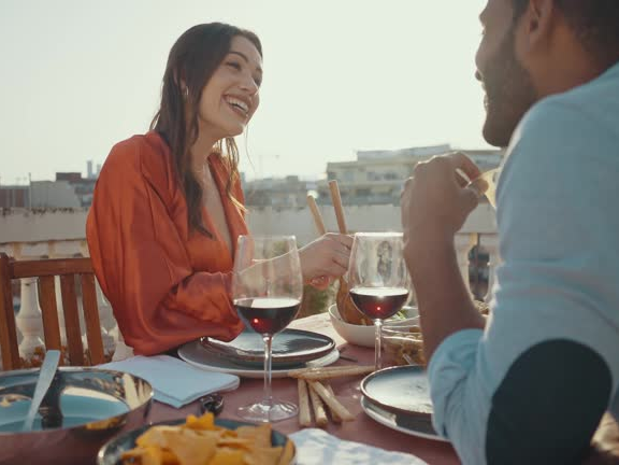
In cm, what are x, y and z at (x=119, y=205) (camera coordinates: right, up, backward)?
(-60, 9, -199)

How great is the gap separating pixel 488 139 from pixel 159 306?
1135 mm

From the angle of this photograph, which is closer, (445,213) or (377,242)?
(445,213)

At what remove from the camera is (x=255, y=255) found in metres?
1.14

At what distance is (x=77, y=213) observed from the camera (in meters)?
4.02

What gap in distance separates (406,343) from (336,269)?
446 millimetres

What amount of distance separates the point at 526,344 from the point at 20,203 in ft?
139

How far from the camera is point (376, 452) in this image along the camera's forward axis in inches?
34.9

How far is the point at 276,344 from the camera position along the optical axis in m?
1.55

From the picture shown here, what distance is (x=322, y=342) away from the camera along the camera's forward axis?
155 centimetres

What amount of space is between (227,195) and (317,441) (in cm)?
180

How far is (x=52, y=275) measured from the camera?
6.14ft

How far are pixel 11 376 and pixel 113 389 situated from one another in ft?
0.53

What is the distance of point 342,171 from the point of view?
188ft

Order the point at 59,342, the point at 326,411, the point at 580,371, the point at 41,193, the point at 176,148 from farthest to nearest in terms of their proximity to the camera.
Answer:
the point at 41,193 > the point at 176,148 > the point at 59,342 > the point at 326,411 > the point at 580,371

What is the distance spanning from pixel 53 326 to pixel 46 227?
2277 mm

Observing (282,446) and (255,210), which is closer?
(282,446)

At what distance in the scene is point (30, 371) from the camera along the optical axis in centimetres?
101

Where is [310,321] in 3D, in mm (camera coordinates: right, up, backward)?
(1, -286, -2040)

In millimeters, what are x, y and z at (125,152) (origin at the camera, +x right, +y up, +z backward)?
(-616, 267, -2092)

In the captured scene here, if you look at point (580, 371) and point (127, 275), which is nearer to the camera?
point (580, 371)

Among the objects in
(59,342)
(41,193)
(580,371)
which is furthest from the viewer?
(41,193)

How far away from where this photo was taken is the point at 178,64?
2.38 m
